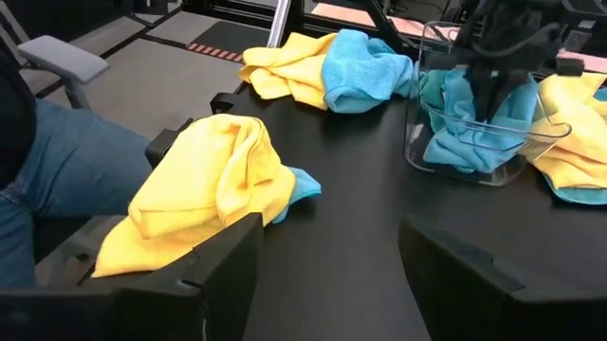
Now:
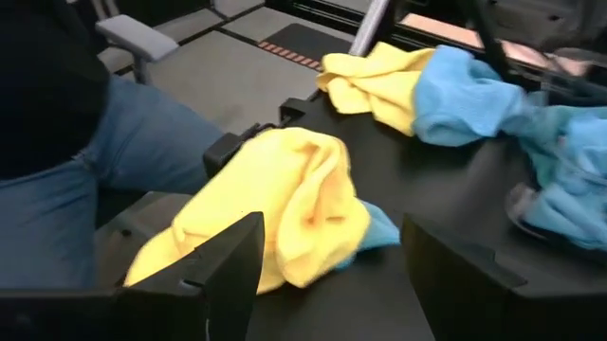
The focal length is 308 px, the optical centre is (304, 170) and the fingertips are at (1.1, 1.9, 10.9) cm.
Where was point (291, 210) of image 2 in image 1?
[225, 180]
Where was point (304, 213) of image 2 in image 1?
[236, 181]
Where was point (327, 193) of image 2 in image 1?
[254, 162]
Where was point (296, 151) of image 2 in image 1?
[223, 132]
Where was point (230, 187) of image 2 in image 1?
[172, 170]
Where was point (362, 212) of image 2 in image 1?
[289, 175]
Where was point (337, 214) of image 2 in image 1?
[264, 177]
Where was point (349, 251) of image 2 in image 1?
[282, 205]
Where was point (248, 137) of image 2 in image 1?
[182, 130]
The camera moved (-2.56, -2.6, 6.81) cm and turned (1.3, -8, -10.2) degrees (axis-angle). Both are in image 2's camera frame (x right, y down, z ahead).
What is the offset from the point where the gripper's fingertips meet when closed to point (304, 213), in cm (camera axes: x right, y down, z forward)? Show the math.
Match in image 1: (236, 181)
Lens distortion: small
With the camera's turn undone = (236, 181) rotated by (-1.3, 8, 10.2) degrees = (278, 179)
Shift in y = 179 - 213 = -34 px
Pixels from centre = 179 - 170 = 9 px
Depth = (focal length * move down - pixels from centre * move ahead) / shift = (308 * (-2.6) - 9 * 6.81) / (-34) = (-800.8 - 61.29) / (-34) = -862.09 / (-34) = 25.4 cm
Right of the camera = (x - centre x) * depth / focal length = (304 - 304) * 25.4 / 308 = 0.0 cm
Down from the camera = (y - centre y) * depth / focal length = (213 - 170) * 25.4 / 308 = 3.5 cm
Offset = (right, down, depth) - fingertips = (0.0, 3.5, 25.4) - (1.1, 1.9, 10.9) = (-1.1, 1.6, 14.5) cm
Between the fingers? no
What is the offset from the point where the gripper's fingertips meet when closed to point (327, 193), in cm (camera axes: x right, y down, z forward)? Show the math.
Match in image 1: (254, 162)
Lens distortion: small
With the camera's turn undone = (254, 162) rotated by (-1.3, 8, 10.2) degrees = (299, 164)
Shift in y = 164 - 193 = -29 px
Pixels from centre = 164 - 170 = -6 px
Depth = (focal length * move down - pixels from centre * move ahead) / shift = (308 * (-2.6) - (-6) * 6.81) / (-29) = (-800.8 - (-40.86)) / (-29) = -759.94 / (-29) = 26.2 cm
Right of the camera = (x - centre x) * depth / focal length = (327 - 304) * 26.2 / 308 = 2.0 cm
Down from the camera = (y - centre y) * depth / focal length = (193 - 170) * 26.2 / 308 = 2.0 cm
Offset = (right, down, depth) - fingertips = (2.0, 2.0, 26.2) - (1.1, 1.9, 10.9) = (0.9, 0.1, 15.3) cm
Between the fingers? no
